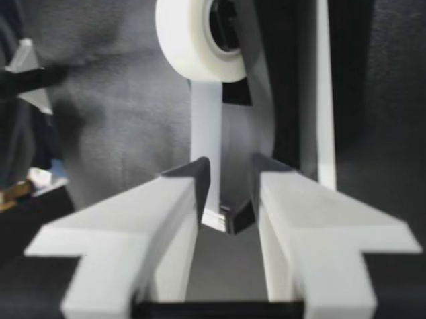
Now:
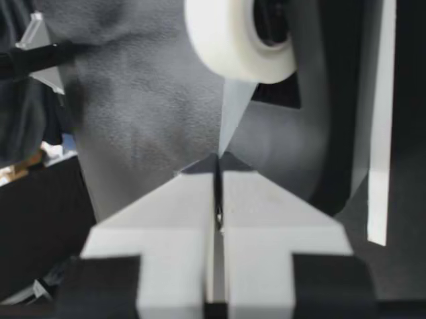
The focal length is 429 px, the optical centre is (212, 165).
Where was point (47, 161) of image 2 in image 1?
[35, 192]
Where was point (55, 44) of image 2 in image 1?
[43, 67]
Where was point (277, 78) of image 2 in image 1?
[233, 78]
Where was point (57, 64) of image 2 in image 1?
[45, 86]
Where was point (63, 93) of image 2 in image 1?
[51, 113]
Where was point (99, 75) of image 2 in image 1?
[84, 94]
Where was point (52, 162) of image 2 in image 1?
[39, 193]
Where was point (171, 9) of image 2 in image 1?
[147, 30]
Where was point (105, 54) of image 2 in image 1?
[89, 74]
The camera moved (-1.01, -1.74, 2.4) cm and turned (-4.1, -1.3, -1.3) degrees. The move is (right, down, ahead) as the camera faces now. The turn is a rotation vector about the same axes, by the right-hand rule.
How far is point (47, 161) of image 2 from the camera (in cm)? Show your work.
In image 1: (35, 192)
Lens distortion: small
With the camera's turn undone = (35, 192) rotated by (4.1, 1.3, 1.3) degrees = (46, 157)
Disparity in y = 157 - 161 = -4 px, too small to triangulate
Depth by eye ≈ 176.5 cm
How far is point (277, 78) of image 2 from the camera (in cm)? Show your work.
In image 1: (233, 78)
Lens distortion: small
With the camera's turn undone = (233, 78) rotated by (4.1, 1.3, 1.3) degrees = (246, 46)
Disparity in y = 46 - 78 = -32 px
Pixels from centre = 46 - 165 = -119 px
Depth = (focal length · move down - pixels from centre · move ahead) / disparity = (429 · (-1.74) - (-119) · 2.4) / (-32) = (-746.46 - (-285.6)) / (-32) = -460.86 / (-32) = 14.4 cm
